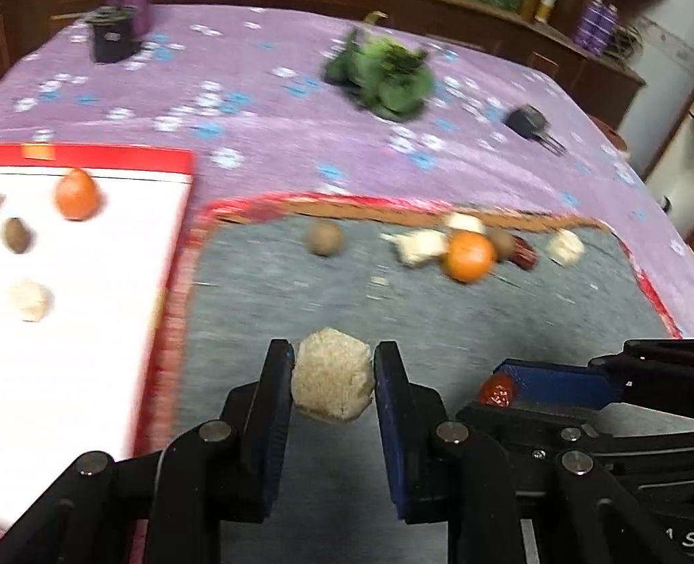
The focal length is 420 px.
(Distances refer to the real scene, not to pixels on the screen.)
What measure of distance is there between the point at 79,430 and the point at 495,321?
25.1 centimetres

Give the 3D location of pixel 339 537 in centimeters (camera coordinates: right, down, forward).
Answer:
(-0.3, 11.5, 16.1)

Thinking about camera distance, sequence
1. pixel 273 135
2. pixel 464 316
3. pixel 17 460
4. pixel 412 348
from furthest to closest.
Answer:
pixel 273 135 > pixel 464 316 > pixel 412 348 > pixel 17 460

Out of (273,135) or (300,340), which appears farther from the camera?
(273,135)

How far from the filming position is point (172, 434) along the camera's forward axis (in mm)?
172

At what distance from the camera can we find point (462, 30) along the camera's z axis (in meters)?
1.197

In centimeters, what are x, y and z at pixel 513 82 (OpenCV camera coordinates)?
(26.9, -31.2, 57.0)

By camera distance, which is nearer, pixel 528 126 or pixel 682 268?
pixel 682 268

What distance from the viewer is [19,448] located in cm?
14.3

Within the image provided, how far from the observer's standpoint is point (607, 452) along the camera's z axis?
10.0 centimetres

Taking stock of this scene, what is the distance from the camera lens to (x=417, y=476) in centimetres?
7.3

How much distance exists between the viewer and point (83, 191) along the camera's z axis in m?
0.223

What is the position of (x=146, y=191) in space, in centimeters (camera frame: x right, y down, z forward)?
(-14.3, -6.3, 26.8)

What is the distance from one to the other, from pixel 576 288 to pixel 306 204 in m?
0.223

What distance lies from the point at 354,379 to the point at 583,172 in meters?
0.469

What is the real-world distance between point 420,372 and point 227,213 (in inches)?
6.18

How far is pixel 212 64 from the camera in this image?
41.9 cm

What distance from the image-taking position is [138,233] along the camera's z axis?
0.799 ft

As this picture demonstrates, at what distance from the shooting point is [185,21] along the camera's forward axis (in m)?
0.502

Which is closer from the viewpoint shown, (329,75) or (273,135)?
(273,135)

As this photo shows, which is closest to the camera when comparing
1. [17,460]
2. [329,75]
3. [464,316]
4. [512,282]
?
[17,460]

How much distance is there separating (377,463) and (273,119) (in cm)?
30.1

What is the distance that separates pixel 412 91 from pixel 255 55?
213 millimetres
